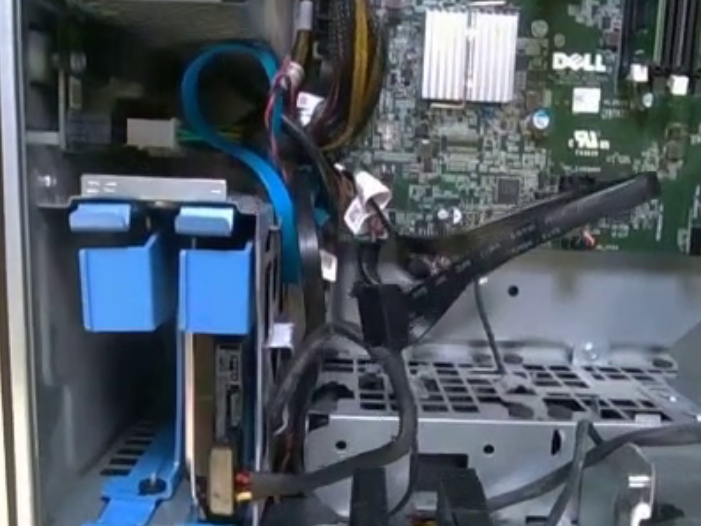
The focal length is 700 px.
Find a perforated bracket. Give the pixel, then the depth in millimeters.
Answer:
[497, 383], 329 millimeters

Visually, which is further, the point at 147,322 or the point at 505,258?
the point at 505,258

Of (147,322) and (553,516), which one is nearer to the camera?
(147,322)

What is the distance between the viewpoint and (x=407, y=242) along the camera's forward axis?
350 mm

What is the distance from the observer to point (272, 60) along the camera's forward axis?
0.834 ft

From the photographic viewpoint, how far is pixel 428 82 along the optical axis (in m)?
0.331

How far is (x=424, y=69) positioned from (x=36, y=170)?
18.7 centimetres

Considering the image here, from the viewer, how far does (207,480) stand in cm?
22.9

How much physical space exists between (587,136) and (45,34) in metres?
0.247

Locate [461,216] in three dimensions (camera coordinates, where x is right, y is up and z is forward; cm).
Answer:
(5.5, 2.3, 34.9)

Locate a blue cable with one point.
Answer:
[278, 200]

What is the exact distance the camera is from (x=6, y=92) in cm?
19.3

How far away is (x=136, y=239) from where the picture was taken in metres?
0.219

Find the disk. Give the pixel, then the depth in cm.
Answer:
[218, 376], 22.5 cm

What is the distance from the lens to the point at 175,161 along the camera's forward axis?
275 millimetres

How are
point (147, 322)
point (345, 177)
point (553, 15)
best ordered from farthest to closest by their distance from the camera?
1. point (553, 15)
2. point (345, 177)
3. point (147, 322)

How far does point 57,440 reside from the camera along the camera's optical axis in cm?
24.3

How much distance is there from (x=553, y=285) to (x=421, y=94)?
122mm

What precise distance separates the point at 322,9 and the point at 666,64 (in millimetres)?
164

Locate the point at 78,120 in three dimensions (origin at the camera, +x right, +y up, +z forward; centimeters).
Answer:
(-8.7, 4.5, 22.3)
